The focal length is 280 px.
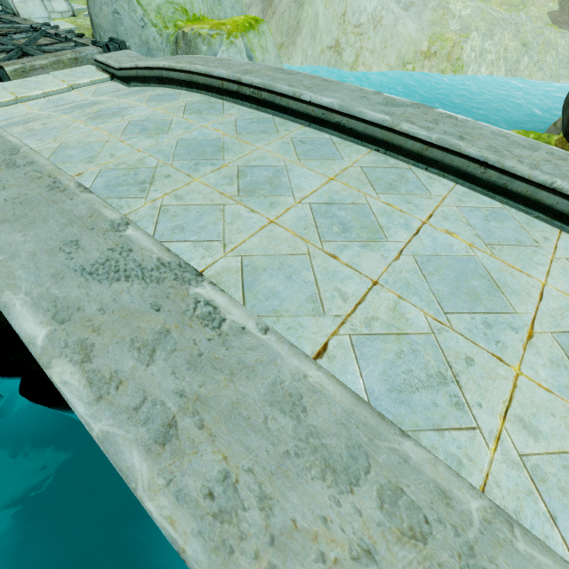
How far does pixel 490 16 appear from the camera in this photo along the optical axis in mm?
34281

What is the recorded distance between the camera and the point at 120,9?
6023mm

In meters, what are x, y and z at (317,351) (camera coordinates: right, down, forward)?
(0.18, 0.37, 1.56)

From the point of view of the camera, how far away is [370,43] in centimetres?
3206

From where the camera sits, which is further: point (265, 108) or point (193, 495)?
point (265, 108)

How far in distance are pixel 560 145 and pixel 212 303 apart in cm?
1788

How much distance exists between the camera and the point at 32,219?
1.63 m

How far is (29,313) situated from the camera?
124cm

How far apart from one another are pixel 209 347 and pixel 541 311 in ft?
6.93

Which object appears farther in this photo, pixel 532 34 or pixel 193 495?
pixel 532 34

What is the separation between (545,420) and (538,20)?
59.8 meters

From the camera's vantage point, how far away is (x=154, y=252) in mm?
1496

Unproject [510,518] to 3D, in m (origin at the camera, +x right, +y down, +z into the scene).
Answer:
(0.73, 0.75, 0.91)

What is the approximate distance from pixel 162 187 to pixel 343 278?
70.1 inches

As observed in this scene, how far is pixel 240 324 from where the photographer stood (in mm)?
1252

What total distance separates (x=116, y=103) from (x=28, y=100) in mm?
1974

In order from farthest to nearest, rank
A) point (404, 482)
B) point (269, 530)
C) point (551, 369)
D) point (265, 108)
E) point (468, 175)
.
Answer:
point (265, 108) → point (468, 175) → point (551, 369) → point (404, 482) → point (269, 530)

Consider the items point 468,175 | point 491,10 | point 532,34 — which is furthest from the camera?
point 491,10

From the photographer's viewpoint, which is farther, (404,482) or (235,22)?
(235,22)

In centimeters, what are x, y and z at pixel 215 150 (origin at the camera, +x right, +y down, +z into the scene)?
(-72, -139, 296)

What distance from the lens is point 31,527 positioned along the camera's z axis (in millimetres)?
8602

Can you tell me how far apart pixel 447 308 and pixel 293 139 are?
2413 mm

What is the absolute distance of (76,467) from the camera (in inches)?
385
